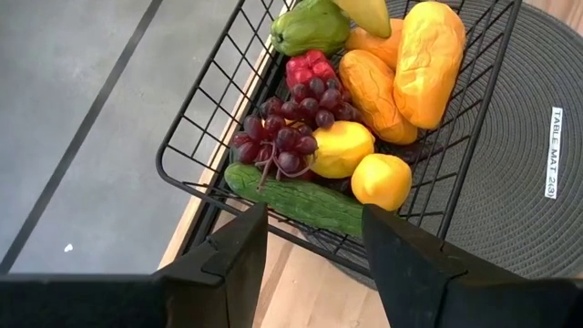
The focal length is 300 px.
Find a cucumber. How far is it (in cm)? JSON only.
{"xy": [306, 201], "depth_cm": 26.9}
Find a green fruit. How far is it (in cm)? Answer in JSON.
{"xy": [312, 27], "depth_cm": 30.6}
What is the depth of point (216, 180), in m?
0.35
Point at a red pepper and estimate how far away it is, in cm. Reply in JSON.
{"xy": [306, 66], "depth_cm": 30.7}
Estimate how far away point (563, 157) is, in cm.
29.2
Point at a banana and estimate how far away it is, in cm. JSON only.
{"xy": [363, 16], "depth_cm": 29.7}
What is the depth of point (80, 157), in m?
1.50
